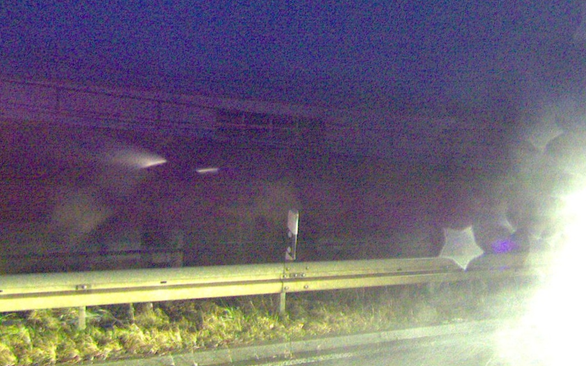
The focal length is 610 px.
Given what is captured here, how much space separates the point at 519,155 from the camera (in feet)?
100

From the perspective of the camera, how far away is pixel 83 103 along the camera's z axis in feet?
75.6

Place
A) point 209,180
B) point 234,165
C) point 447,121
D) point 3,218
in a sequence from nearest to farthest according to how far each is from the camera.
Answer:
point 234,165, point 209,180, point 3,218, point 447,121

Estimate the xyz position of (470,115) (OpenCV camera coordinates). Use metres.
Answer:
(8.82, -3.20, 29.26)

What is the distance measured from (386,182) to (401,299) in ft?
44.3

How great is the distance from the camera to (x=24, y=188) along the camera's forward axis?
2244 centimetres

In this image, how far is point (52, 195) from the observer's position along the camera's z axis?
22.7 meters

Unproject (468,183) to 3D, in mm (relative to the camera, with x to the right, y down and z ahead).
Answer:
(6154, 6, 20664)

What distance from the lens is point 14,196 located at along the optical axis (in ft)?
73.1

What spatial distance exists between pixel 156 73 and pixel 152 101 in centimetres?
104

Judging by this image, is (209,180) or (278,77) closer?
(209,180)

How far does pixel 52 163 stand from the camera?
55.7 feet

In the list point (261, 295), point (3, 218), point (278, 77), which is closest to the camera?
point (261, 295)

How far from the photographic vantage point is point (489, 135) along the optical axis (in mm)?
29901

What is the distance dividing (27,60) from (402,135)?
50.9ft

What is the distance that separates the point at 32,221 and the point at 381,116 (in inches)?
581

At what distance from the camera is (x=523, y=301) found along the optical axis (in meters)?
7.22

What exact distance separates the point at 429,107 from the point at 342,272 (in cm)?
2305

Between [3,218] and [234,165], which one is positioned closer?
[234,165]

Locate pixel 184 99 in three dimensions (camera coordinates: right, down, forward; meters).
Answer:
(-4.16, -3.12, 24.33)

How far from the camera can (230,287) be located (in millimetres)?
6047

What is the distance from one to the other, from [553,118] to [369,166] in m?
16.8
